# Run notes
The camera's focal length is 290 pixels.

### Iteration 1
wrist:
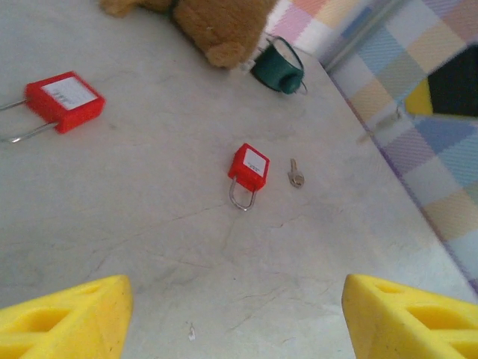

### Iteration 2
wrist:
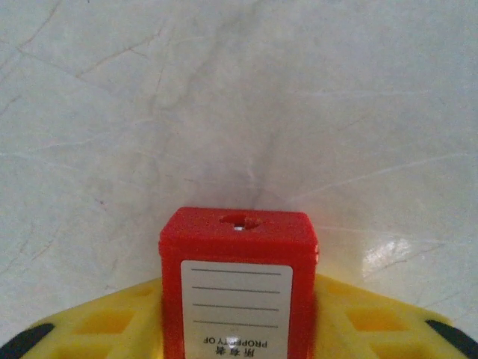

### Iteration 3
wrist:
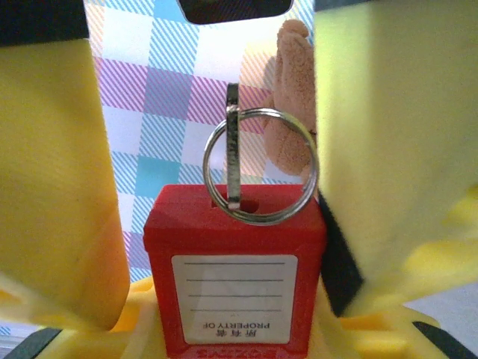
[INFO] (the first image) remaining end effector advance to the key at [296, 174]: 295 mm.
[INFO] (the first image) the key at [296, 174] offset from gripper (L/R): Right: 85 mm.
